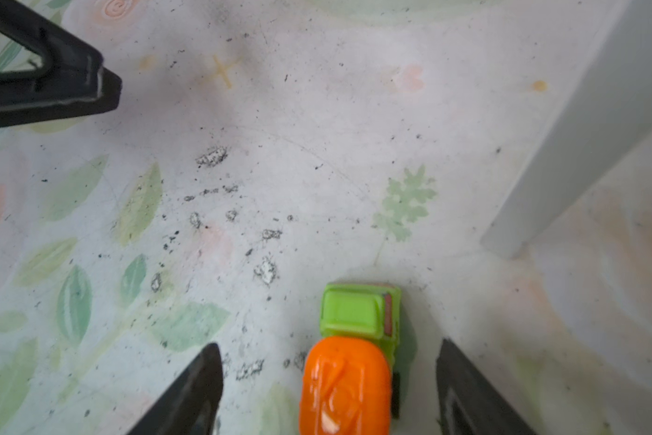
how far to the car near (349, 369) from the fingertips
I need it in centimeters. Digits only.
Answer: 1.0
